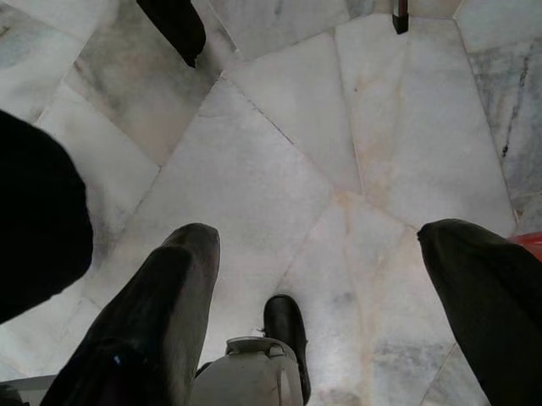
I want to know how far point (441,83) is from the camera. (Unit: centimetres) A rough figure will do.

Looks like 61 centimetres.

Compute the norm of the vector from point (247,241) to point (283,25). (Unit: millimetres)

Around 412 millimetres.

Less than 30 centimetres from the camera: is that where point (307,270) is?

nope

